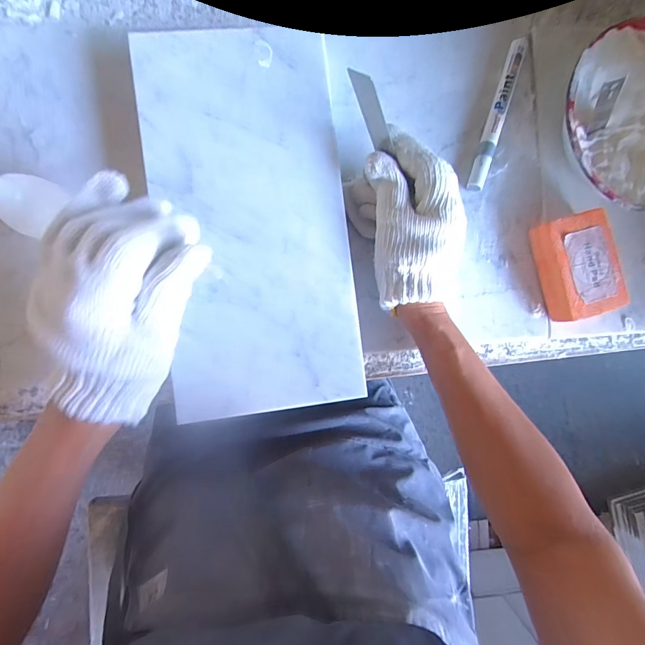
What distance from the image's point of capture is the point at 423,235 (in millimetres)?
274

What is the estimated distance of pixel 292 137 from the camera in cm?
29.6

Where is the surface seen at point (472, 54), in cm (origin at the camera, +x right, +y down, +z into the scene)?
(14.4, -25.6, 35.1)

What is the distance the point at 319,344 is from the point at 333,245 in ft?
0.269

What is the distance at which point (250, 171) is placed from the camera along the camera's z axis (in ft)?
0.961

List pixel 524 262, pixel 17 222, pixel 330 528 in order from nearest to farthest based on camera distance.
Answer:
pixel 17 222 → pixel 330 528 → pixel 524 262

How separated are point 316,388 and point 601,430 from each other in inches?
56.46

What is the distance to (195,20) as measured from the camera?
0.339 m

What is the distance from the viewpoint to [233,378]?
0.947 feet

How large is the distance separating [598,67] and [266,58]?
0.916 ft

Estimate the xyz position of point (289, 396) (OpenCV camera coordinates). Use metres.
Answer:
(-0.027, 0.060, 0.298)

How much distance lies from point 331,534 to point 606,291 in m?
0.325

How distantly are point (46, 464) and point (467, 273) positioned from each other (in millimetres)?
360

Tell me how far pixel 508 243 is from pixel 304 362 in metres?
0.231

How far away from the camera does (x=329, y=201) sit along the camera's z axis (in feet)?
0.982

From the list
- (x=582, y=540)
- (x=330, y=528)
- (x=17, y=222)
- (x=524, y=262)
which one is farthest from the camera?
(x=524, y=262)

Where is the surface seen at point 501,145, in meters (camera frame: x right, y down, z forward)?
(0.174, -0.172, 0.357)

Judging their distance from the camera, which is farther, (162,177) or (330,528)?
(330,528)

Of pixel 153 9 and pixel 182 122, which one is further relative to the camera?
pixel 153 9

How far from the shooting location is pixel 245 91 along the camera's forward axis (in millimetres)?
293

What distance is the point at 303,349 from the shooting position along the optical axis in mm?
299

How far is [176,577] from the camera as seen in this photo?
1.024 feet
